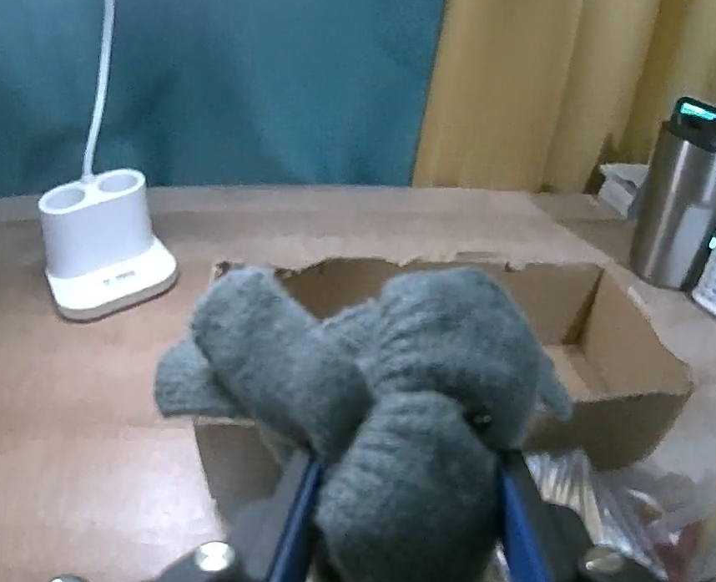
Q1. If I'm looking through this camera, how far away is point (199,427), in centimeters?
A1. 19.8

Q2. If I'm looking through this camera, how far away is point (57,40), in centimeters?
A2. 41.4

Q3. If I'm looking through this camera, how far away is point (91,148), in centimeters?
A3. 35.5

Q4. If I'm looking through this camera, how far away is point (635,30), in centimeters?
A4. 51.4

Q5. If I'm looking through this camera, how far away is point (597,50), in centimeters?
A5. 50.9

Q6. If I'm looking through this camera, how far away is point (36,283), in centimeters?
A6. 38.0

